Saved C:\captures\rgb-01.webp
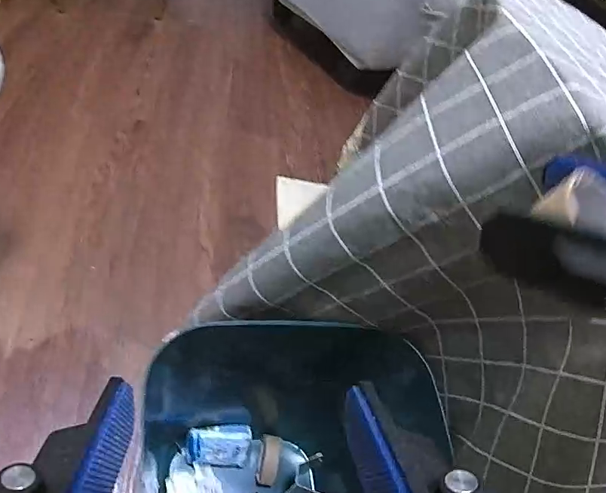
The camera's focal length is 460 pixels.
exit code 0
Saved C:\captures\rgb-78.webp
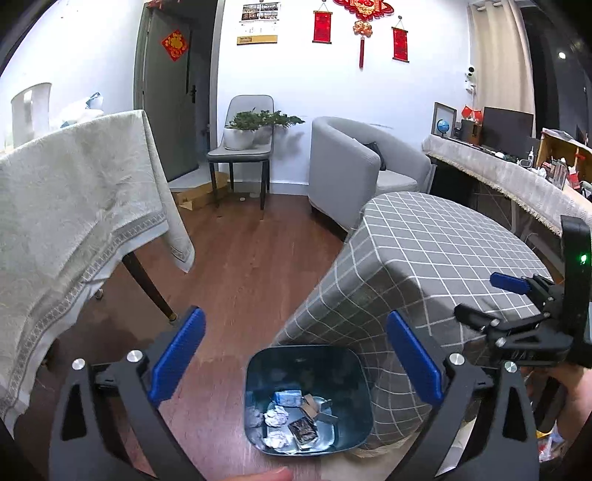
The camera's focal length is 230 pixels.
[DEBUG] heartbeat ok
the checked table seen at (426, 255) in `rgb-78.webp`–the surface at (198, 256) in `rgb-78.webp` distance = 105.8 cm
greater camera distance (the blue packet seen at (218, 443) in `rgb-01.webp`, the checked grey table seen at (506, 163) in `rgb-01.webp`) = The blue packet
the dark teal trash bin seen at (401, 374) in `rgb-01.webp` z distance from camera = 36.4 cm
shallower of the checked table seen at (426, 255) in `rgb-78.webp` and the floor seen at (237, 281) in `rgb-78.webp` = The checked table
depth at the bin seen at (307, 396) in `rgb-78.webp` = 53.0 cm
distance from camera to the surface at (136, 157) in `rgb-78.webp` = 35.0 cm
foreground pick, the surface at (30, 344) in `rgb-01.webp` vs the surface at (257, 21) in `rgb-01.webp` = The surface at (30, 344) in `rgb-01.webp`
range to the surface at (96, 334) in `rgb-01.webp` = 57.4 cm
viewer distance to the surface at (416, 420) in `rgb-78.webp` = 23.1 cm
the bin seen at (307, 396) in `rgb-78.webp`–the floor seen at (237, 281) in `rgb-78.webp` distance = 58.8 cm
